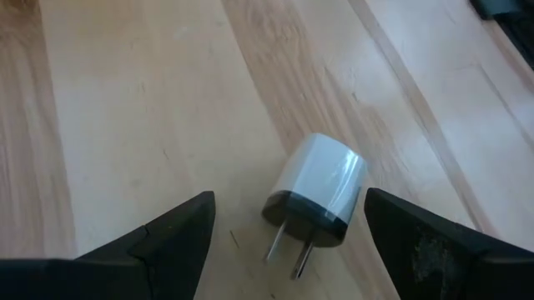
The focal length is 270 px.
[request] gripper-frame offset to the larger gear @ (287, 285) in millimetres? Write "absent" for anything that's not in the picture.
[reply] absent
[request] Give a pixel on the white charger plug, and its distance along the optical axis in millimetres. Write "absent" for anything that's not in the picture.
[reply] (321, 187), 96 mm
